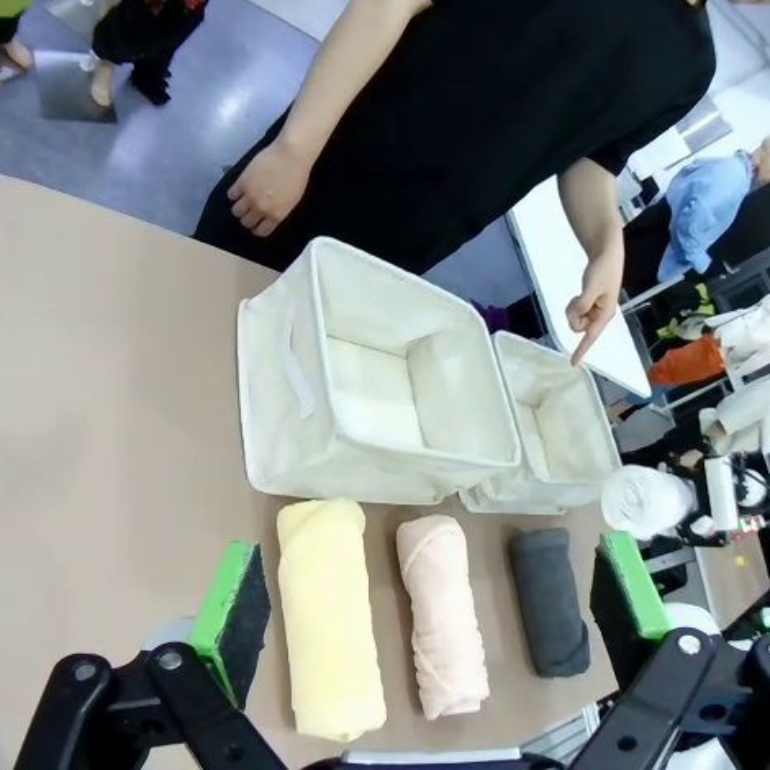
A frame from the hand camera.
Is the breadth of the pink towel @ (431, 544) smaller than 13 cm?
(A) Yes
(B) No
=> A
